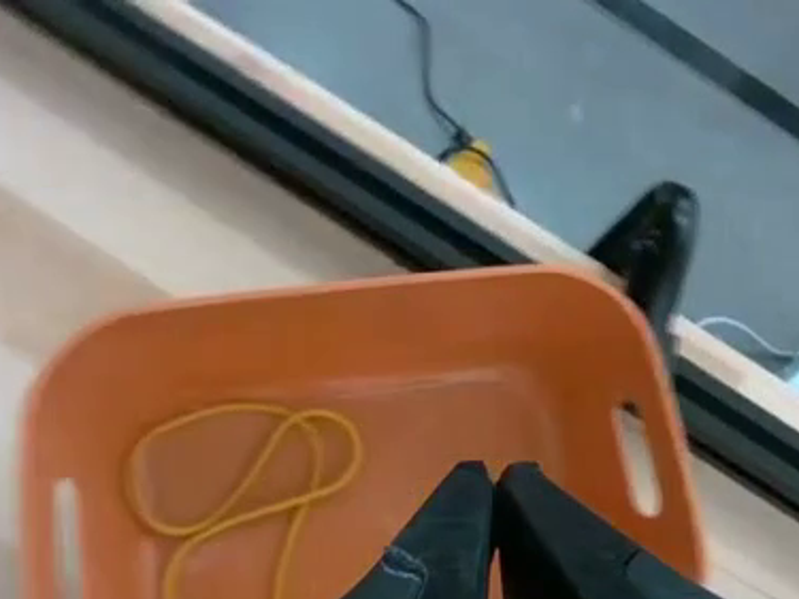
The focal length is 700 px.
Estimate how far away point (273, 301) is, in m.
0.169
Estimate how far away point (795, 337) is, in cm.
129.3
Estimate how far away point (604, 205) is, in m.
1.290
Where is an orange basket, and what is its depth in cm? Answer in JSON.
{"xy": [380, 363], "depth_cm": 21.6}
